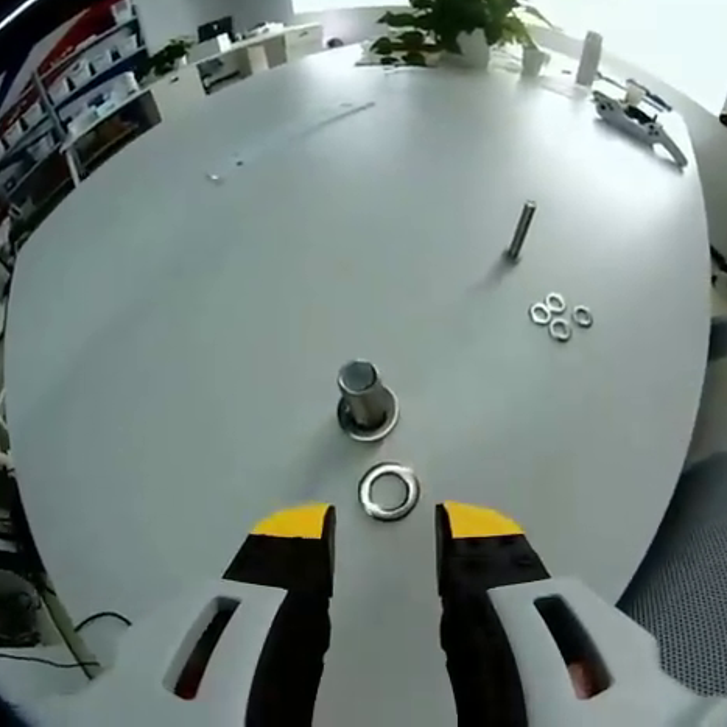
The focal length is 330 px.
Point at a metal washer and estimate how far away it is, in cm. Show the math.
Location: (391, 469)
Edge pixels: (358, 491), (419, 491)
Apparent span = 419 - 358 = 61 px
True span: about 3.7 cm
Distance = focal length * true span / apparent span = 330 * 3.7 / 61 = 20.0 cm
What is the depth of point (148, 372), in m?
0.232
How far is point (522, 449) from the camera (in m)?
0.196
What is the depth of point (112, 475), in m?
0.192
